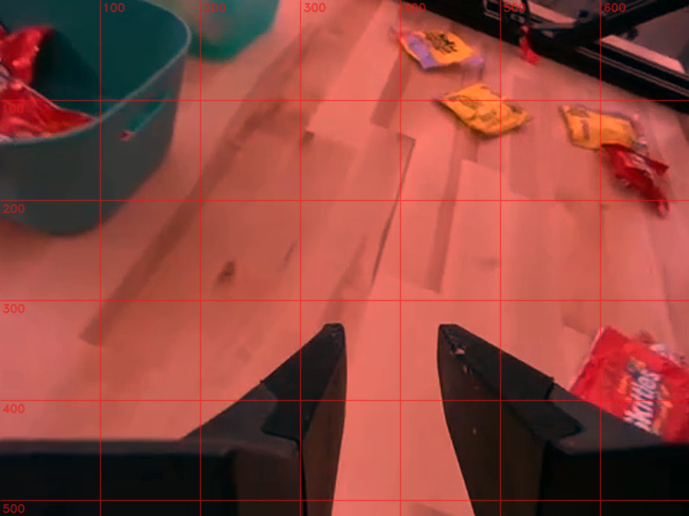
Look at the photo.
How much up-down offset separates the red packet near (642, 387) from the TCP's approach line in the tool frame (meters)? Down by 0.115 metres.
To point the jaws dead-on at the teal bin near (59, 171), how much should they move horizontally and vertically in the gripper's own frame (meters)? Left by 0.145 metres, up by 0.022 metres.
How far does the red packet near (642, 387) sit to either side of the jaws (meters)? Right by 0.169 metres.
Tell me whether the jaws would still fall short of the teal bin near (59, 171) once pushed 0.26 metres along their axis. No.
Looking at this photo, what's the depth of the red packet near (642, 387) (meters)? 0.285 metres.
